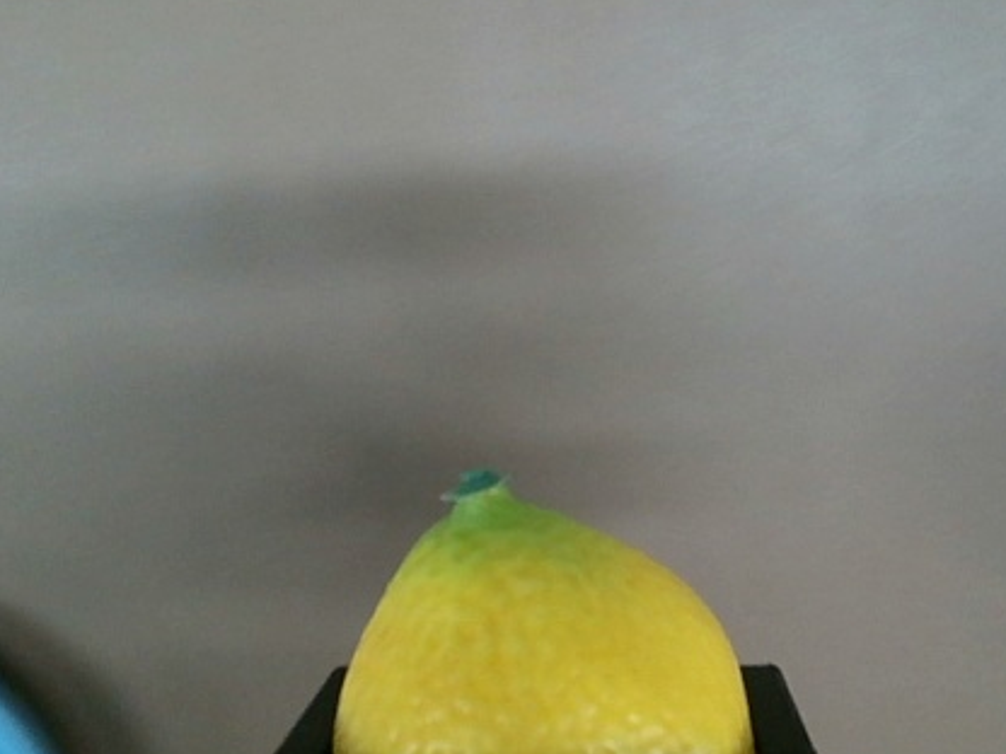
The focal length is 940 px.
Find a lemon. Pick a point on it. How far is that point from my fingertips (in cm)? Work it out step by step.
Where the fingertips would meet: at (558, 699), depth ≈ 16.4 cm
Lemon: at (547, 747), depth ≈ 11.1 cm
Ahead = object depth − fingertip depth = 11.1 − 16.4 = -5.3 cm
Right of the fingertips ≈ 0.2 cm
Down from the fingertips ≈ -1.3 cm
Straight-line distance = √(ahead² + right² + down²) = √((-5.3)² + 0.2² + (-1.3)²) = 5.5 cm
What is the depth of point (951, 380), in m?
0.327
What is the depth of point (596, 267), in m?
0.319
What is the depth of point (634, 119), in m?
0.309
